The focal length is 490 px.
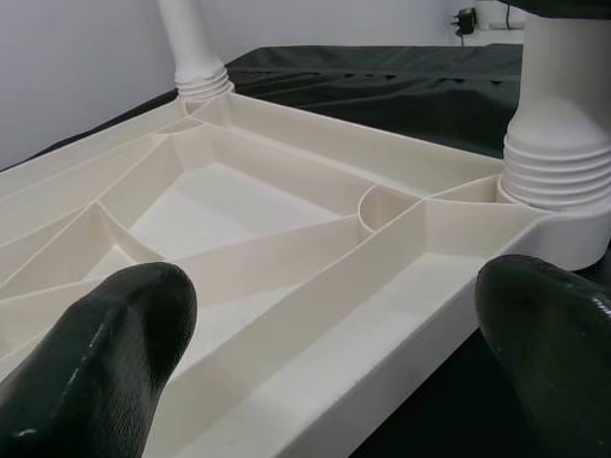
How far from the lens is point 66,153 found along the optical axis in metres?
0.394

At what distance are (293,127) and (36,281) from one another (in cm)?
21.2

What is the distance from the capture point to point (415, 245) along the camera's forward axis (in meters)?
0.231

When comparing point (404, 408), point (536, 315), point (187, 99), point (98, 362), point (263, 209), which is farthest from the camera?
point (187, 99)

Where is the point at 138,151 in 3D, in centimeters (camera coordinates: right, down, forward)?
(-14.1, -6.6, 40.9)

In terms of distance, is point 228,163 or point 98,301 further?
point 228,163

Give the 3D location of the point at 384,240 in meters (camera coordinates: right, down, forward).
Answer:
(0.035, 0.005, 0.218)

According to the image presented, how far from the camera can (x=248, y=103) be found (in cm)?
43.0

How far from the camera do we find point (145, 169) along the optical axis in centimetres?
37.2

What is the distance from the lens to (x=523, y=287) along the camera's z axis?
0.088 meters

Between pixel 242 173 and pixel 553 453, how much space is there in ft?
1.086

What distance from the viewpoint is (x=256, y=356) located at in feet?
0.596

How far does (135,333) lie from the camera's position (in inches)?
2.97

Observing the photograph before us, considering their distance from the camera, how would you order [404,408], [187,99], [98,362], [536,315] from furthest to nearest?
[187,99] > [404,408] > [536,315] > [98,362]

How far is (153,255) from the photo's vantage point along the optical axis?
0.949 ft

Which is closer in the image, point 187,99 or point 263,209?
point 263,209

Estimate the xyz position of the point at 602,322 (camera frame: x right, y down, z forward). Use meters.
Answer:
(0.042, 0.013, 0.069)

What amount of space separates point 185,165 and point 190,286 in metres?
0.321

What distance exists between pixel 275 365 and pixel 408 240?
0.282ft

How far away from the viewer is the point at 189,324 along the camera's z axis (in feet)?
0.326

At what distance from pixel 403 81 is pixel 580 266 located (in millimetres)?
330

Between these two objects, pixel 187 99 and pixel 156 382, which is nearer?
pixel 156 382
